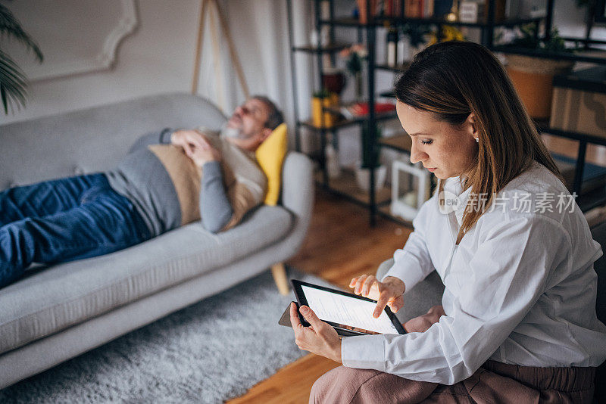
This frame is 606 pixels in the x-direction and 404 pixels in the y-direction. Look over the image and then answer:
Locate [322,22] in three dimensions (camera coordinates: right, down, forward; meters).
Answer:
(0.11, -1.05, 3.05)

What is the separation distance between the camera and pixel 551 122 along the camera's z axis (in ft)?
6.56

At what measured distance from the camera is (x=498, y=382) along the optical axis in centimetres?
104

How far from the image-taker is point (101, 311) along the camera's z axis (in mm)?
1786

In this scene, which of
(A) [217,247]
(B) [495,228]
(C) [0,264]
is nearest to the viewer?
(B) [495,228]

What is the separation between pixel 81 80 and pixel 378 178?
1.75 meters

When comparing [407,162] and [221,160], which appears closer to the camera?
[221,160]

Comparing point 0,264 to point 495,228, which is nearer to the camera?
point 495,228

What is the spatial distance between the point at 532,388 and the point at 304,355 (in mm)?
1044

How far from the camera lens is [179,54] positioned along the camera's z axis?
122 inches

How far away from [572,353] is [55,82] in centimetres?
258

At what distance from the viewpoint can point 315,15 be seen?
3178mm

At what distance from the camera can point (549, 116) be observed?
83.4 inches

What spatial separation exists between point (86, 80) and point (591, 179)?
2500mm

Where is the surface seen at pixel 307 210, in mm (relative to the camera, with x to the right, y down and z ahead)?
(22, 38, 2281)

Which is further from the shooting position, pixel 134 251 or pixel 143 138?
pixel 143 138

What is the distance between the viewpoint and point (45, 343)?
67.0 inches

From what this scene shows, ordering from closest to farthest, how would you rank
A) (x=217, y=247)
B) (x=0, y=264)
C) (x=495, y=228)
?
(x=495, y=228) → (x=0, y=264) → (x=217, y=247)

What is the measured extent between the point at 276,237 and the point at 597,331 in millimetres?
1343

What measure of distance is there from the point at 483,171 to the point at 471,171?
0.05m

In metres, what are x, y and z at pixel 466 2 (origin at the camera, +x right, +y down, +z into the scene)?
(0.70, -0.85, 2.22)

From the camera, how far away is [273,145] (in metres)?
2.30

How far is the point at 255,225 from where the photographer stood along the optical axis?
7.00 feet
